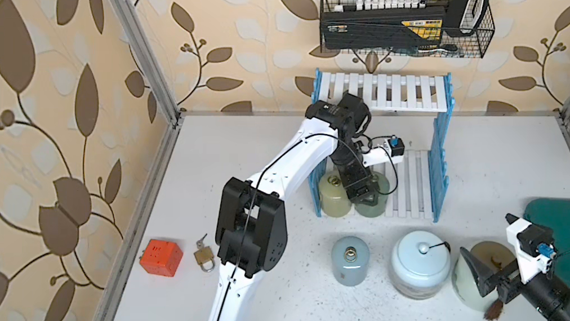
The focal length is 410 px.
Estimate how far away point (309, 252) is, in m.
0.956
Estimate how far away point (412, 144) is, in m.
1.160
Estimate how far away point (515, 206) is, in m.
1.032
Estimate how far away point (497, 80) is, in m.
1.176
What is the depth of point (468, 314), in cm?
86.6
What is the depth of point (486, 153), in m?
1.202
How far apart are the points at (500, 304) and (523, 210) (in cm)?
29.7
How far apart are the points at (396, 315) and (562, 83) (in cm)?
80.4
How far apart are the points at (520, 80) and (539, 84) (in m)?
0.068
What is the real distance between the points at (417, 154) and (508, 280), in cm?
54.6
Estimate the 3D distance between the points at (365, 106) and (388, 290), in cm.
39.8
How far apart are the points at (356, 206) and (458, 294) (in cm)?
29.5
